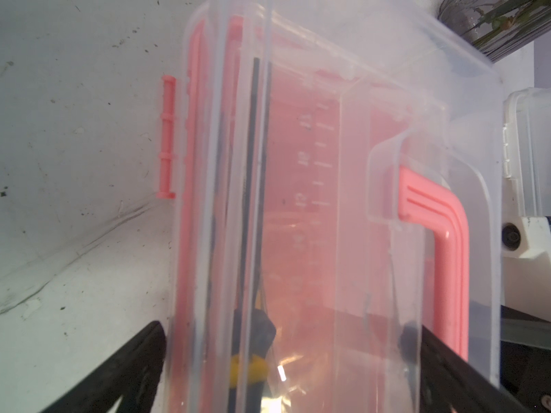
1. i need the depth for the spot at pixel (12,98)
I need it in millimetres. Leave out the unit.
134
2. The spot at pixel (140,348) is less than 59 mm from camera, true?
No.
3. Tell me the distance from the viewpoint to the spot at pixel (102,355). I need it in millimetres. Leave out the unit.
149
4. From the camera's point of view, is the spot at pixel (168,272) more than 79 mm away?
Yes.
